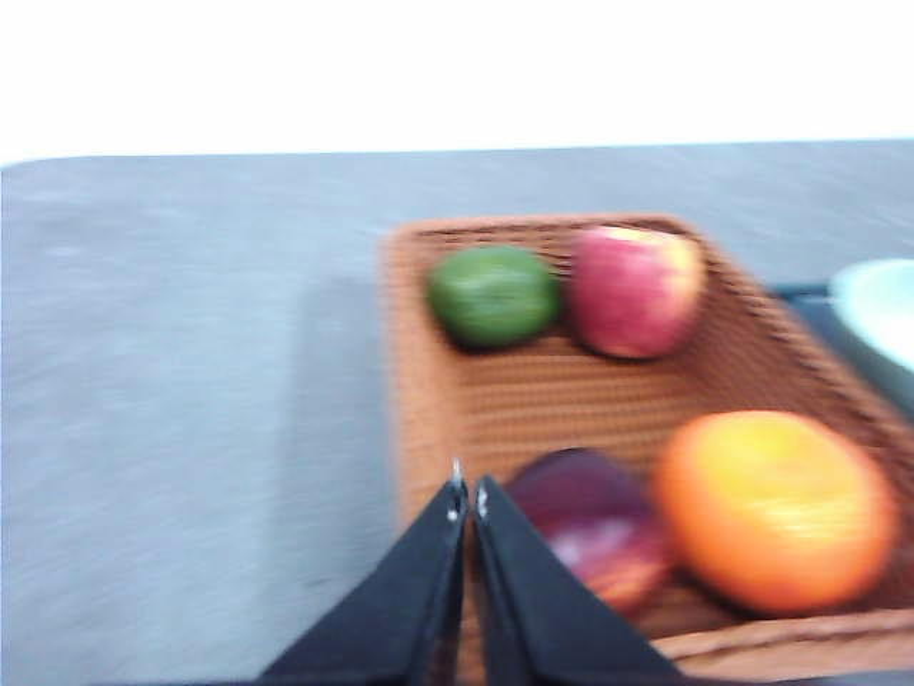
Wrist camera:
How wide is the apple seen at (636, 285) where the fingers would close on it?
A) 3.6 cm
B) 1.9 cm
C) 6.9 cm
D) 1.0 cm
C
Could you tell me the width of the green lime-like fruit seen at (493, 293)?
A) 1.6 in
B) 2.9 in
B
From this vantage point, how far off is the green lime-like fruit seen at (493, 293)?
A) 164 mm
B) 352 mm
B
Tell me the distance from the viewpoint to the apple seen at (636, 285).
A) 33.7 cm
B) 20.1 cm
A
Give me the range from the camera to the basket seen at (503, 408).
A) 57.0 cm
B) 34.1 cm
B
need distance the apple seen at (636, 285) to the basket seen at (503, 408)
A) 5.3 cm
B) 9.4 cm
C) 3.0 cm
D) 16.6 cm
B
